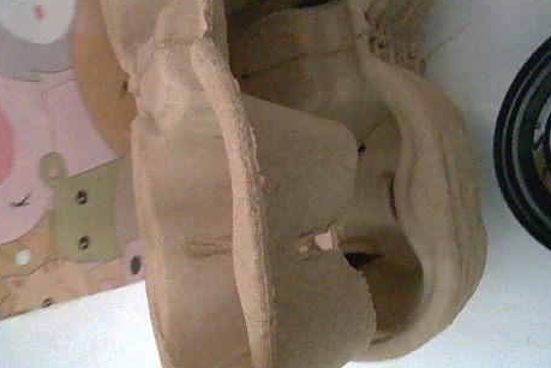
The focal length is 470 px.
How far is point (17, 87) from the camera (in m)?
0.154
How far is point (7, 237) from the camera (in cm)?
15.5
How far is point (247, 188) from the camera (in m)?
0.089
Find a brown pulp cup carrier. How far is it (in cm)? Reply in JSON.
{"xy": [306, 196], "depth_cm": 12.2}
